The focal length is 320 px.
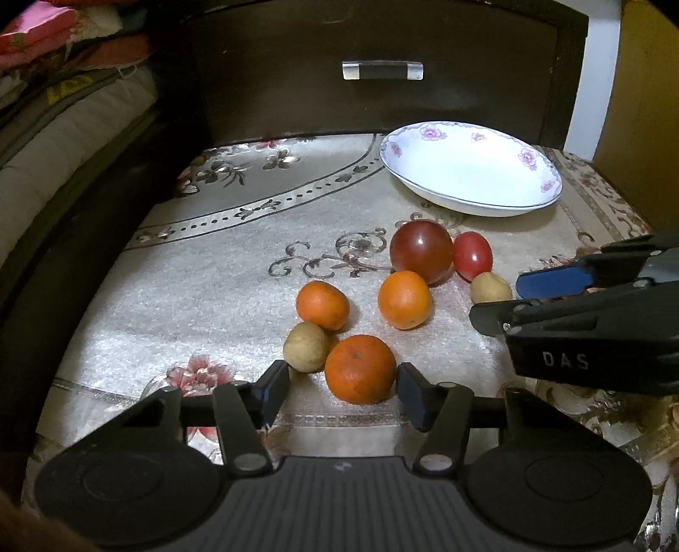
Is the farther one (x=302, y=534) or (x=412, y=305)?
(x=412, y=305)

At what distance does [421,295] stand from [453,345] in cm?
3.6

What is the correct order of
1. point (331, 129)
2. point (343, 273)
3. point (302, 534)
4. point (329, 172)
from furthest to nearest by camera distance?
point (331, 129) → point (329, 172) → point (343, 273) → point (302, 534)

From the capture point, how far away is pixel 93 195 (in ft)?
0.723

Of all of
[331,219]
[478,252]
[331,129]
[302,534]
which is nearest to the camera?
[302,534]

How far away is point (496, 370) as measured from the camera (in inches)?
6.38

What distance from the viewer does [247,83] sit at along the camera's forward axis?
12.01 inches

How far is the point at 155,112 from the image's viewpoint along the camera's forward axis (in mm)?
311

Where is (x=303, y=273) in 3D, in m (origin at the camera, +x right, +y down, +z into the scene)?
(-0.027, -0.015, 0.220)

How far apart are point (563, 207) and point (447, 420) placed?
0.298 m

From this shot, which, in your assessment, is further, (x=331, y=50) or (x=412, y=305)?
(x=331, y=50)

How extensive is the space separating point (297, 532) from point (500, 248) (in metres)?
0.240

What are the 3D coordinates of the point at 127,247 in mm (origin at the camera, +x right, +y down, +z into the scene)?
(-207, -45, 251)

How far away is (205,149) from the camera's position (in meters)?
0.367

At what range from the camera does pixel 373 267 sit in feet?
0.727

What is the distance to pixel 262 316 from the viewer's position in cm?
19.6

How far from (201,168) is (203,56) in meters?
0.147

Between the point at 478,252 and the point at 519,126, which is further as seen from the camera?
the point at 519,126

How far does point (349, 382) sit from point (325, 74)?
1.104ft

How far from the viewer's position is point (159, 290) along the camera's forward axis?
0.214m

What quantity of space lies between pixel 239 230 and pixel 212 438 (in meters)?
0.174

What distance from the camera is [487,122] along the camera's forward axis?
333 millimetres

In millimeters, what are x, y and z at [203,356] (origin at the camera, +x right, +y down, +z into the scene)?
(-84, 38, 176)
